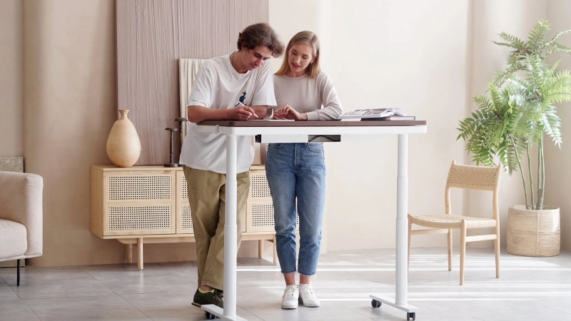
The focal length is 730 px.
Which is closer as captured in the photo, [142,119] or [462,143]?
[142,119]

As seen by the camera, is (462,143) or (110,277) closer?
(110,277)

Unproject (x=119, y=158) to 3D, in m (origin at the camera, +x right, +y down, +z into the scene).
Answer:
(-1.13, -0.01, 4.96)

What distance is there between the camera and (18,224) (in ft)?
14.5

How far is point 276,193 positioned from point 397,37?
280 cm

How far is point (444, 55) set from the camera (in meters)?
6.25

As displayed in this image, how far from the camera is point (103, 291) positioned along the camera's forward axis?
171 inches

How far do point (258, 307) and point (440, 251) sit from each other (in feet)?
8.39

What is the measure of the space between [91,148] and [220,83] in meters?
1.94

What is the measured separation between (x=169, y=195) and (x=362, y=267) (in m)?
1.48

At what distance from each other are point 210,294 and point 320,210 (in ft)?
2.33

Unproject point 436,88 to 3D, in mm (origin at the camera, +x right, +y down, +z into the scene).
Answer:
(1295, -621, 6242)

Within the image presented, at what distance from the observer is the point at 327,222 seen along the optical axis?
5.97 m

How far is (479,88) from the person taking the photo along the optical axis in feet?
20.6

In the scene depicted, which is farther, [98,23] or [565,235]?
[565,235]

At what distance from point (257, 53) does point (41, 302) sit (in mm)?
1859

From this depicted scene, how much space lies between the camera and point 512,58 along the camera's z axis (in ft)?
19.7

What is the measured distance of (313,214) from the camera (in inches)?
149

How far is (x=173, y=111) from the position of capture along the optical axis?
208 inches

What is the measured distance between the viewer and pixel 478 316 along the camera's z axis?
382 centimetres

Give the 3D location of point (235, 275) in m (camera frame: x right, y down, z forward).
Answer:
(-0.23, 0.54, 3.38)
